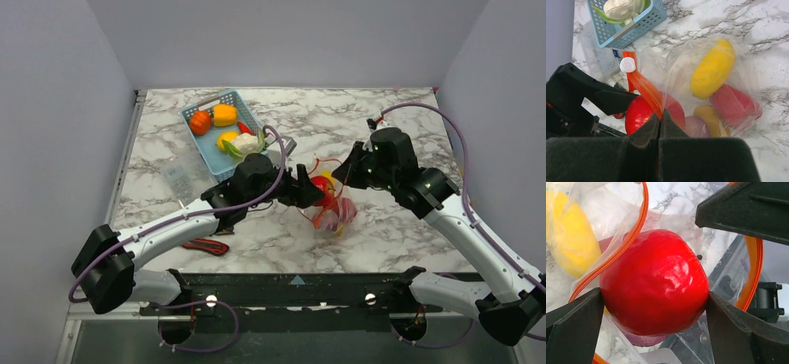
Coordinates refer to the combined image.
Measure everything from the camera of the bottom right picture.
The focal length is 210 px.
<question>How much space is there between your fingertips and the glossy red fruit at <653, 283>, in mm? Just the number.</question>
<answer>30</answer>
